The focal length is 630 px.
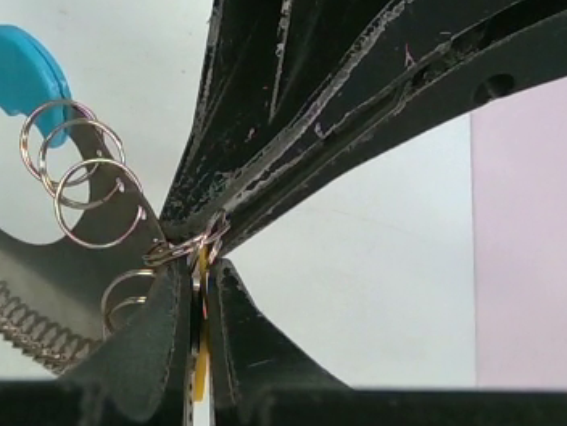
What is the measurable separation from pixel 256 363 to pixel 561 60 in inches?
3.88

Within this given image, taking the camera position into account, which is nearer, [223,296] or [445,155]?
[223,296]

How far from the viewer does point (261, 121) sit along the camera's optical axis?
5.77 inches

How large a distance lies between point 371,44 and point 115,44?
0.401 metres

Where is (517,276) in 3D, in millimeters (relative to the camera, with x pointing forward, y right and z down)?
(795, 279, 76)

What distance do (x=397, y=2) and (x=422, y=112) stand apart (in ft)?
0.084

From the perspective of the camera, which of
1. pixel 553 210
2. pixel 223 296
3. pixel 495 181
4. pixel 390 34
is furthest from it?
pixel 495 181

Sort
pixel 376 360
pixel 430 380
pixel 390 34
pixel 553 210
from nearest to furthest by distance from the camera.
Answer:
pixel 390 34 → pixel 376 360 → pixel 430 380 → pixel 553 210

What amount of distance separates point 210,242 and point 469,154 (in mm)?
782

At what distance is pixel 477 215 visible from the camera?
2.795 ft

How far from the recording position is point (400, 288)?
71.2 centimetres

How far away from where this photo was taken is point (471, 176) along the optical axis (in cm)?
86.6

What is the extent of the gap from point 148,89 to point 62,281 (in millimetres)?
376

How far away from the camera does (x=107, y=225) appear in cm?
15.2

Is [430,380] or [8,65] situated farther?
[430,380]

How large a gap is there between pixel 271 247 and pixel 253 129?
1.434 ft

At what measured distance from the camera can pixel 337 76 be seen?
0.457ft

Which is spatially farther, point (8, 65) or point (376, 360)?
point (376, 360)

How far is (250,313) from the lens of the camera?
106mm

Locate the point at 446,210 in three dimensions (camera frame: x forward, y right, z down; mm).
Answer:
(808, 200, -4)

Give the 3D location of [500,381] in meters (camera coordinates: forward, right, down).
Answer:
(0.775, 0.251, 0.197)

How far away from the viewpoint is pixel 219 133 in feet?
0.493

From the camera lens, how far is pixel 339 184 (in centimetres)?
66.6
